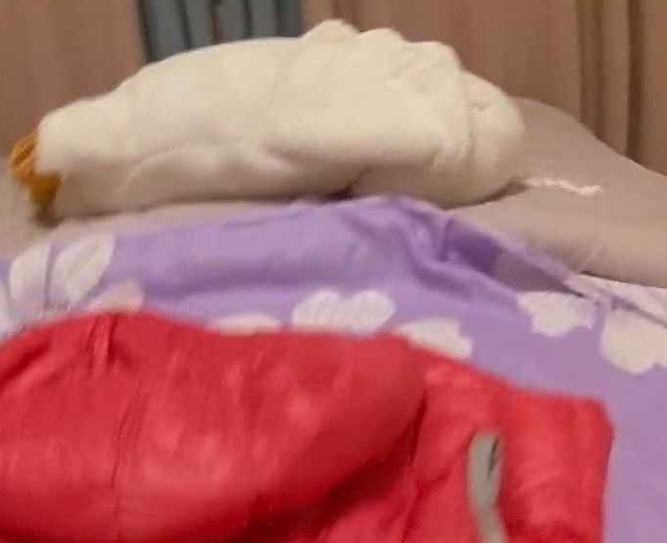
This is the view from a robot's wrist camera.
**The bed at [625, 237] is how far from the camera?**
It's about 0.571 meters away.

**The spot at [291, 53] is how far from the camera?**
It's about 0.654 meters away.

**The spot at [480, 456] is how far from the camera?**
It's about 0.242 meters away.

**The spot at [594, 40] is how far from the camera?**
It's about 1.291 meters away.

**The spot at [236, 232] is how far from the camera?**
It's about 0.581 meters away.

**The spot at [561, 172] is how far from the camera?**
It's about 0.757 meters away.

